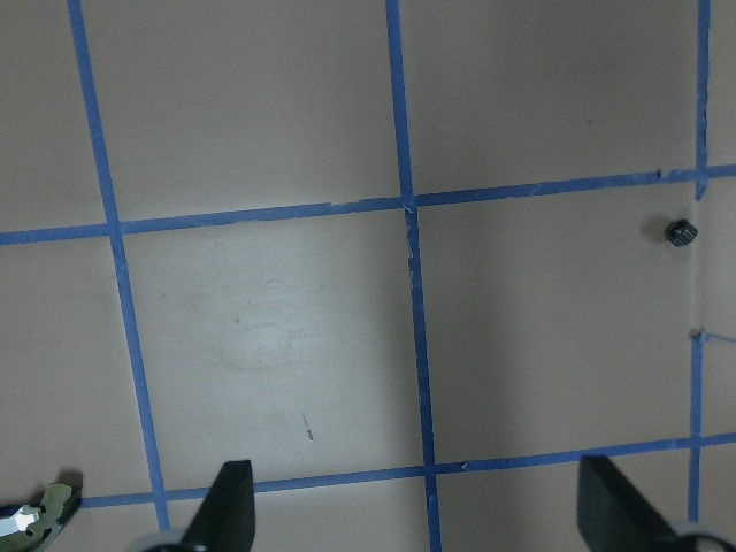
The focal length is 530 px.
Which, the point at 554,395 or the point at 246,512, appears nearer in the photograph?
the point at 246,512

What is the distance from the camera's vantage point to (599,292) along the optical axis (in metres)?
0.454

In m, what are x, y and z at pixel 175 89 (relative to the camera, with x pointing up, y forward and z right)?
(0.145, 0.413, -0.154)

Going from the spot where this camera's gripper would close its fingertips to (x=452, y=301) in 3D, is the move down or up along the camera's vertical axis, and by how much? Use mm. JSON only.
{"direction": "up", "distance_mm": 36}

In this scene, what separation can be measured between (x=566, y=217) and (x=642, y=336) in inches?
4.99

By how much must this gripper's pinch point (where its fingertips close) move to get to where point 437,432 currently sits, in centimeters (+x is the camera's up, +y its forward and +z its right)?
(-8.2, 31.2, 4.5)

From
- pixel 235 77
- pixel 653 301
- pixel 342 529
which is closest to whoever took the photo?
pixel 235 77

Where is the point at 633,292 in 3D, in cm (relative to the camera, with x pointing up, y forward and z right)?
(-1.5, 45.5, 22.2)

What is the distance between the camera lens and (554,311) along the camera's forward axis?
0.456 m

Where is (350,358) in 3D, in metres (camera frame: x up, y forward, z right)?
(-0.072, 0.458, -0.020)

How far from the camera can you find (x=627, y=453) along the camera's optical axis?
0.482m

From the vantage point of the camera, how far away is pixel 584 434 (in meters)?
0.477

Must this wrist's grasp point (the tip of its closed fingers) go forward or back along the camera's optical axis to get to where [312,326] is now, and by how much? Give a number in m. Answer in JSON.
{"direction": "forward", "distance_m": 0.291}

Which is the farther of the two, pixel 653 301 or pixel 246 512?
pixel 653 301

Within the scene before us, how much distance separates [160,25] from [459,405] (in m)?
0.392

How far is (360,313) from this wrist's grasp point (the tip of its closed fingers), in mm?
292

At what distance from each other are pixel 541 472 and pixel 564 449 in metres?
0.030

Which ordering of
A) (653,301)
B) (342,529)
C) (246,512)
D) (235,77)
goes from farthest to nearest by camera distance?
(342,529) > (653,301) > (235,77) > (246,512)

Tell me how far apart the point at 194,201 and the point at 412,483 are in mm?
310

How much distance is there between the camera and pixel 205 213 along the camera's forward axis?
431 millimetres

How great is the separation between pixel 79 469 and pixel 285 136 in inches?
13.49

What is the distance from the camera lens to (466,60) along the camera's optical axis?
417 millimetres

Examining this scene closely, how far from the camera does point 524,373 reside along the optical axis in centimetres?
46.5

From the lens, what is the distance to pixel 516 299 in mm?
453

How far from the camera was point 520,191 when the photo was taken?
0.437 m

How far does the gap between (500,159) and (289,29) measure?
194 mm

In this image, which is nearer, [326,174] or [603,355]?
[326,174]
